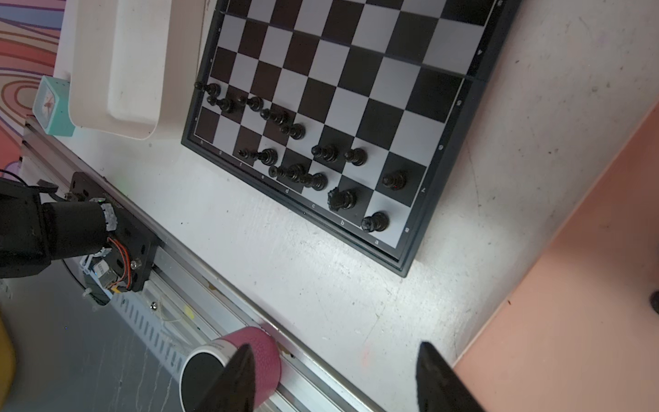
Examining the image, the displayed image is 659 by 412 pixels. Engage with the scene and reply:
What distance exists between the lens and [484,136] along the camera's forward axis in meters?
0.199

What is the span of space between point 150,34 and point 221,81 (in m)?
0.160

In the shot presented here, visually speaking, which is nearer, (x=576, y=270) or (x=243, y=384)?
(x=243, y=384)

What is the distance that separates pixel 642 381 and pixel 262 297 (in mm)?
262

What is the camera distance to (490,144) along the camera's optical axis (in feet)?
0.646

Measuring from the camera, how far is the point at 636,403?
16.9cm

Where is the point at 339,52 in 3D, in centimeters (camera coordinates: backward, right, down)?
(-22.2, 0.7, -10.7)

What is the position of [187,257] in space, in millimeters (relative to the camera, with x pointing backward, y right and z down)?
(-341, -154, 51)

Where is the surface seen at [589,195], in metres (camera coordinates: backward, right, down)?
(-0.173, 0.147, -0.006)

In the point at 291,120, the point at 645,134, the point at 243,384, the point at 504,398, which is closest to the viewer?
the point at 243,384

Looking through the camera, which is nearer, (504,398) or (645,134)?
(645,134)

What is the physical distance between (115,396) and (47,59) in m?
0.523

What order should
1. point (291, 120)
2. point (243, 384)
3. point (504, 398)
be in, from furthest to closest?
point (291, 120) > point (504, 398) > point (243, 384)

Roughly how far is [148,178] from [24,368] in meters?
0.452

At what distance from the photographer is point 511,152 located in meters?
0.192

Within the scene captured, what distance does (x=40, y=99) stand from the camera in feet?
1.457

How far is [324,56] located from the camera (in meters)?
0.228

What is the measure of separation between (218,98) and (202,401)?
260mm

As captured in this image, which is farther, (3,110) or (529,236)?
(3,110)

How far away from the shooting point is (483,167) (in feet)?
0.655

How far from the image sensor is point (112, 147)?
40.9cm

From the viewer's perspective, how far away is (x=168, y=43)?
0.286 m

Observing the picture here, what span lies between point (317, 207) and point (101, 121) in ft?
1.096
